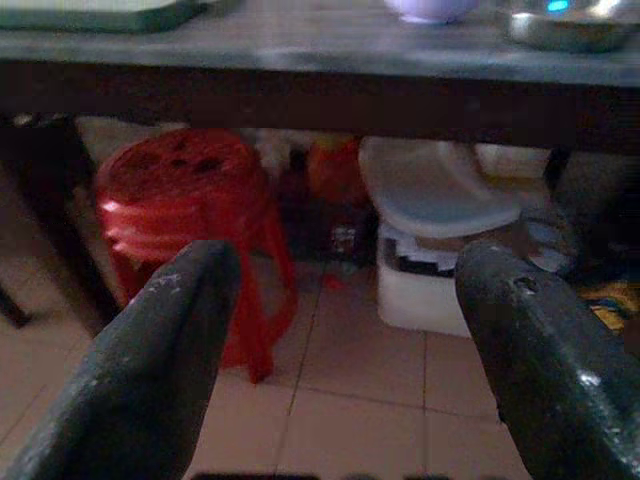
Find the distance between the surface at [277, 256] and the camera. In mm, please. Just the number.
891
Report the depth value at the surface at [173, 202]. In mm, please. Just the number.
611
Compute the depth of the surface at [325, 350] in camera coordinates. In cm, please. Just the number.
93.5
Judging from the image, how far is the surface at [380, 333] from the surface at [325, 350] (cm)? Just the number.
14.1
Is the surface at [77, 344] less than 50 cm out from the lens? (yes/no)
No.
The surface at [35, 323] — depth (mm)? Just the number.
960
